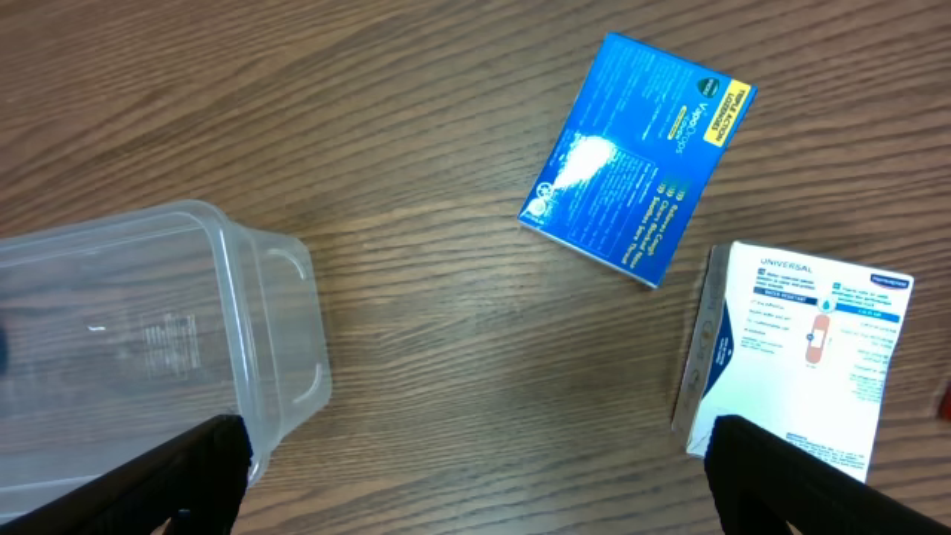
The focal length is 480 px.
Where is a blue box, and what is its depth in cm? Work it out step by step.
Location: (659, 110)
Edge pixels: (588, 254), (683, 59)
Apparent size = √((683 - 588)² + (254 - 59)²) = 217 px
Physical size ≈ 11.1 cm
Distance from the camera = focal length × physical size / apparent size = 480 × 11.1 / 217 = 24.6 cm
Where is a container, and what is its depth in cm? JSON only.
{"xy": [164, 332], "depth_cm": 32.6}
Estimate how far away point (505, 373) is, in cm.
28.9
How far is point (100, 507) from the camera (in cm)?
6.1
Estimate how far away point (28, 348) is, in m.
0.344
